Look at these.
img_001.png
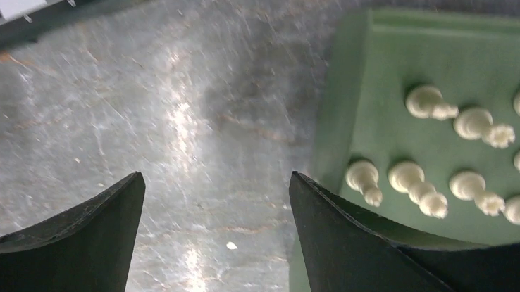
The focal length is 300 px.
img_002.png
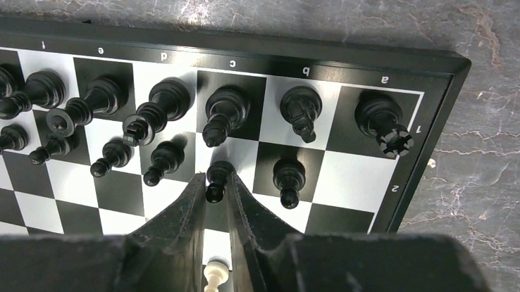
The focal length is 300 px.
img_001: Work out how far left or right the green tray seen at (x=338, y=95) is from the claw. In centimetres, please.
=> 7.5 cm right
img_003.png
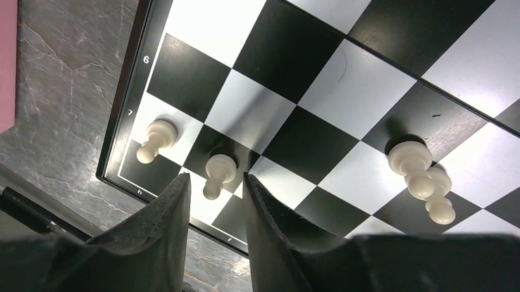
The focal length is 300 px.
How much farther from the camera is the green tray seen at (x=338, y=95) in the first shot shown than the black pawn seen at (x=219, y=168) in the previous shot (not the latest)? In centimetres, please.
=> 3.2 cm
